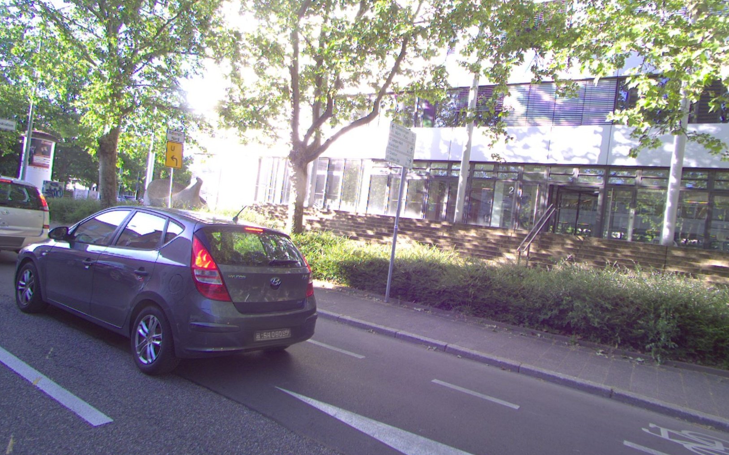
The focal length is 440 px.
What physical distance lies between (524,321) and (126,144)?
1794 centimetres

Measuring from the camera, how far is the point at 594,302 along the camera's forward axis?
24.3ft

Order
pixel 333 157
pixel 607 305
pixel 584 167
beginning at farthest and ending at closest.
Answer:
1. pixel 333 157
2. pixel 584 167
3. pixel 607 305

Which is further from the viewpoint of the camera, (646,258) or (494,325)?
(646,258)

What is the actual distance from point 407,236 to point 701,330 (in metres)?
11.9

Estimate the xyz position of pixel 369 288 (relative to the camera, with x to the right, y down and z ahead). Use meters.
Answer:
(0.13, 1.32, 9.83)

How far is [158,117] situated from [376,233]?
1028cm

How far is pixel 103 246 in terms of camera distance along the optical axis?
15.8 feet

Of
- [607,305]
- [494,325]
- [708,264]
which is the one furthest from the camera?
[708,264]

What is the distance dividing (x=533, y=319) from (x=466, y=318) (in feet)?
4.09

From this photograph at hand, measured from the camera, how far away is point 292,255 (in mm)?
5053

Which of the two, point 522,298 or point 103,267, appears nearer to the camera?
point 103,267

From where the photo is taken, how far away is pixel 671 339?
6585 mm

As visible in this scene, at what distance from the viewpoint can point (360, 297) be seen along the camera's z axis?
9638 mm

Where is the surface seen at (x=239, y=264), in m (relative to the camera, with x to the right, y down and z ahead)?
(-1.16, 0.34, 4.18)

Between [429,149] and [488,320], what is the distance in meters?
16.3

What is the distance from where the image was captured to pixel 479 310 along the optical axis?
8.43 m

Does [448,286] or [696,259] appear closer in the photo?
[448,286]

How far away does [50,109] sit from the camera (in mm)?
41872

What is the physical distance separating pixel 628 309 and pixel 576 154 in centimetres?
1401

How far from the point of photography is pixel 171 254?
415 centimetres

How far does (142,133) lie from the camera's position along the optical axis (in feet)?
63.7

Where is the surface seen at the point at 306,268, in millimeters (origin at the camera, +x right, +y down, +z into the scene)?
(-633, 441, 4952)
